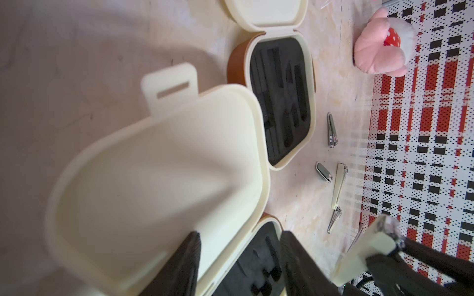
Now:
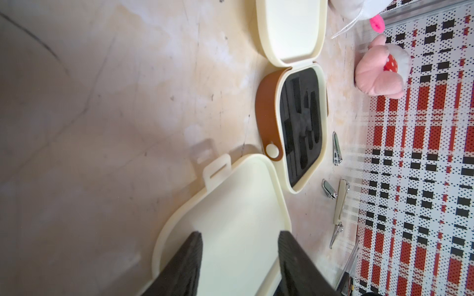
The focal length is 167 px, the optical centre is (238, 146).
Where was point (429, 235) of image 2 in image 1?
[436, 221]
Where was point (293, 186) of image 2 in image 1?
[275, 163]
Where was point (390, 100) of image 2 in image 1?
[396, 81]
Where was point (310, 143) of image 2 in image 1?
[296, 120]
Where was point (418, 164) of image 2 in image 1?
[426, 148]
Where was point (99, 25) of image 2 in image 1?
out of view
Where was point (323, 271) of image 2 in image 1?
[320, 257]
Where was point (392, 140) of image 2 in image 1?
[398, 124]
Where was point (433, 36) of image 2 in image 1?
[444, 9]
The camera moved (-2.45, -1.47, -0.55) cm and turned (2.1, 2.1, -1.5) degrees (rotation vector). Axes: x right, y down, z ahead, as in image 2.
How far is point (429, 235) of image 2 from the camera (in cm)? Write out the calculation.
In image 1: (436, 221)
Lens distortion: small, but non-square pixels can throw off triangulation
Depth: about 50.8 cm
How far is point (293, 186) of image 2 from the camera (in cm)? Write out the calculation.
In image 1: (275, 163)
Lens distortion: small
With the camera's turn undone = (275, 163) rotated by (-2.1, -2.1, 1.5) degrees = (268, 170)
Disparity in x = 268 - 293 = -25 px
Pixels from centre = 268 - 238 = 30 px
Depth = (focal length * move right - pixels from centre * move ahead) / disparity = (167 * (-2.45) - 30 * (-0.55)) / (-25) = (-409.15 - (-16.5)) / (-25) = -392.65 / (-25) = 15.7 cm
